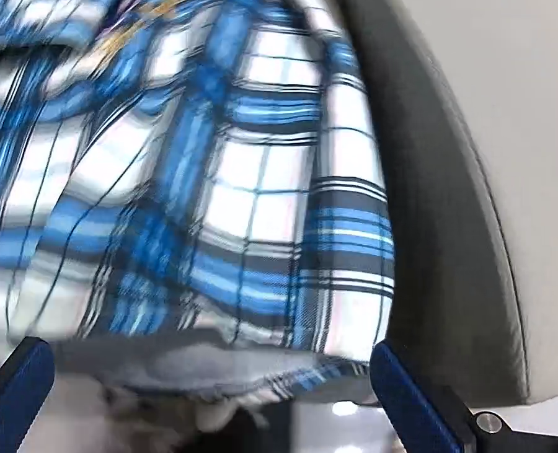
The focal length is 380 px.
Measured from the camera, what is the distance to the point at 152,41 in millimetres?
233

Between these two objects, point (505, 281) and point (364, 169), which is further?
point (364, 169)

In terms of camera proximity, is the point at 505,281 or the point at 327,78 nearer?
the point at 505,281

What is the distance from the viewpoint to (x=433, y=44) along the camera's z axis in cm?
17.3

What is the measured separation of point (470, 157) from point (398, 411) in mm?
109

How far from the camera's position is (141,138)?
184 mm

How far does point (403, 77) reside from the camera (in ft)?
0.66

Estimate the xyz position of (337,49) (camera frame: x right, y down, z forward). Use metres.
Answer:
(0.037, -0.102, 0.206)

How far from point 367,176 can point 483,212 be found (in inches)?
2.19

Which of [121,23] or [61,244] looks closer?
[61,244]

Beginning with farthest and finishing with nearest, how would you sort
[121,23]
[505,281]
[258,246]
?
[121,23], [258,246], [505,281]

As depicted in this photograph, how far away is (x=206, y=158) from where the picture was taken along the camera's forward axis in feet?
0.59

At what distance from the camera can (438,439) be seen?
2.81 inches

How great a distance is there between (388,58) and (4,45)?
27.8cm

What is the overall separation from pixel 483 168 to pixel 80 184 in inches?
7.06

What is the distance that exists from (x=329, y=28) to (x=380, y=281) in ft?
0.51

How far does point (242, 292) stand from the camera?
15.4 cm

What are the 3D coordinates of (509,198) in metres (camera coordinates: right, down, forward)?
(0.092, -0.011, 0.132)

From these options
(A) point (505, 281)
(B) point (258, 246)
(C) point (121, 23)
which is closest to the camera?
(A) point (505, 281)

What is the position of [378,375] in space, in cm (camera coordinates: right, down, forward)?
(3.1, 4.4, 10.6)

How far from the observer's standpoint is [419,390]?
0.09 metres

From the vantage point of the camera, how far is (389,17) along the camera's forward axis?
0.671 ft

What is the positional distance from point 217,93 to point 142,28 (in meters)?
0.11
